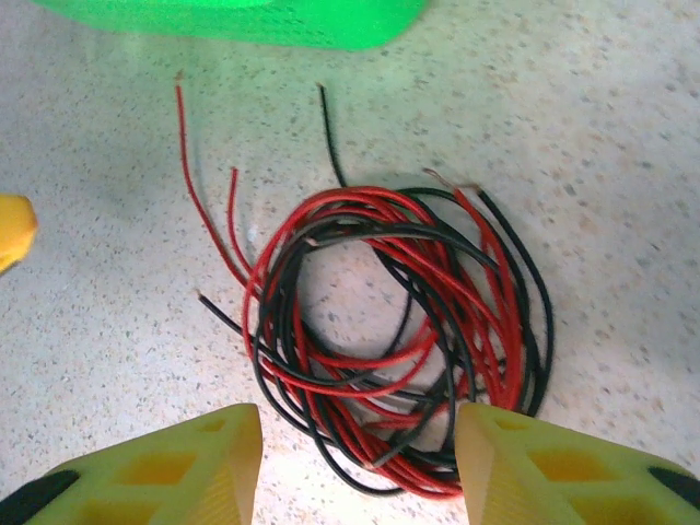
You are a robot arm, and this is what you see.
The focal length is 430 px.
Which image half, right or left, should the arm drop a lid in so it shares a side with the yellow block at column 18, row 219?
left
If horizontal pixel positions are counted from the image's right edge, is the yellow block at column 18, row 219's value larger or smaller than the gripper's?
larger
